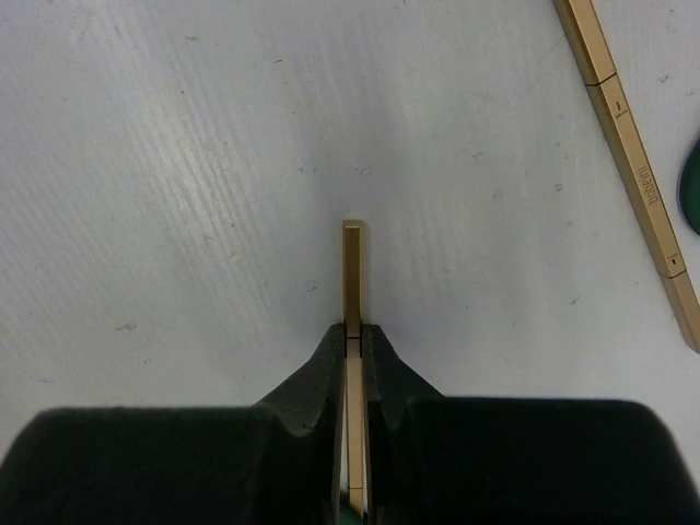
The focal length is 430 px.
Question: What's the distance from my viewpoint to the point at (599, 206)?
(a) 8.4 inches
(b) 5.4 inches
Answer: b

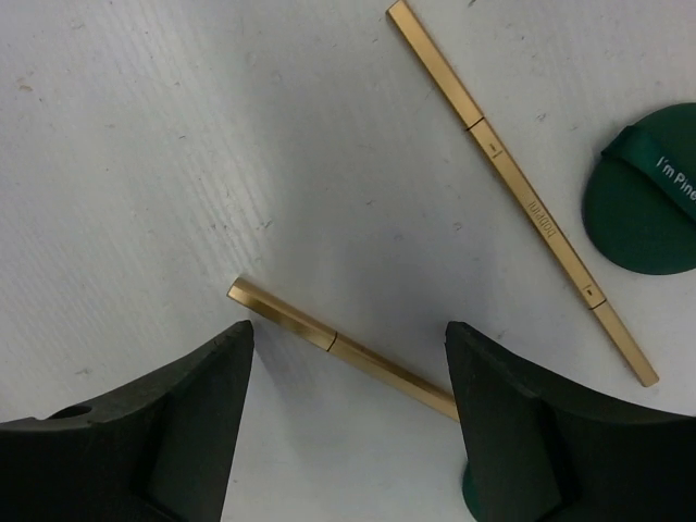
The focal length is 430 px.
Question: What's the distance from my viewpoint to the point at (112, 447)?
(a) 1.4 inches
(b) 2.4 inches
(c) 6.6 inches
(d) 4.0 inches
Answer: b

